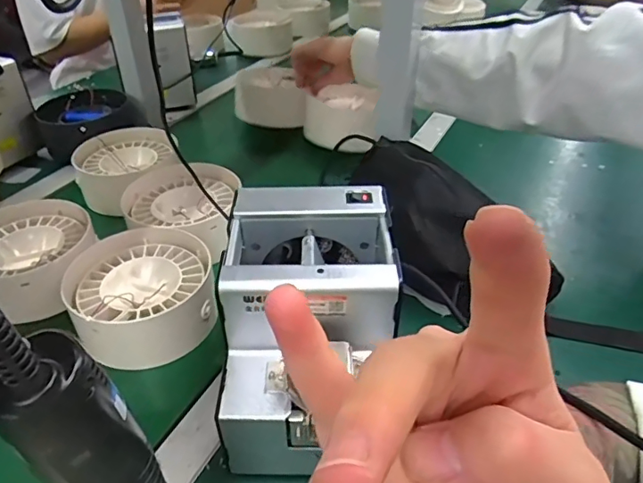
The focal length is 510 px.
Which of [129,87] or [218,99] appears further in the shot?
[218,99]

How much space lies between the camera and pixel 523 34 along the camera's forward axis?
553 millimetres

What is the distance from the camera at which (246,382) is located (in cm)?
35.8

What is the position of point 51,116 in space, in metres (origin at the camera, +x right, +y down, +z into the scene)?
(-0.448, -0.207, 0.824)

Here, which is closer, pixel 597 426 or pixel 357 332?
pixel 597 426

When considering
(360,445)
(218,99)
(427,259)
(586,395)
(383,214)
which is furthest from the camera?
(218,99)

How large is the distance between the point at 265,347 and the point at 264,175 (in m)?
0.543

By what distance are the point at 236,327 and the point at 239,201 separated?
105 millimetres

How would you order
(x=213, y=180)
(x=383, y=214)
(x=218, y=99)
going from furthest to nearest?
(x=218, y=99) → (x=213, y=180) → (x=383, y=214)

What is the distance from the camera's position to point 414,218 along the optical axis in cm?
51.9

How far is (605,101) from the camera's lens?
0.518m

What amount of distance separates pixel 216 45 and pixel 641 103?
3.331 feet

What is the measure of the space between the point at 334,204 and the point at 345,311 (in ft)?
0.319

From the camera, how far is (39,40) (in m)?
1.156

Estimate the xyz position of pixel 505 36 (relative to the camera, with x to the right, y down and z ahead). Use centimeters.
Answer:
(19.8, -22.3, 56.6)

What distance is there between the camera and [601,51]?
1.675 feet

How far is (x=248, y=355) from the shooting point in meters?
0.373

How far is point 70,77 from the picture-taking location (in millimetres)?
1316

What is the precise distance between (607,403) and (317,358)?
250 millimetres

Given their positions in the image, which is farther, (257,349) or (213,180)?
(213,180)

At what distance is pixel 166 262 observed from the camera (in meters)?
0.528

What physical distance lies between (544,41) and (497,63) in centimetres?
4.9

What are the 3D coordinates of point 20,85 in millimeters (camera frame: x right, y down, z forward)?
(-458, -237, 752)
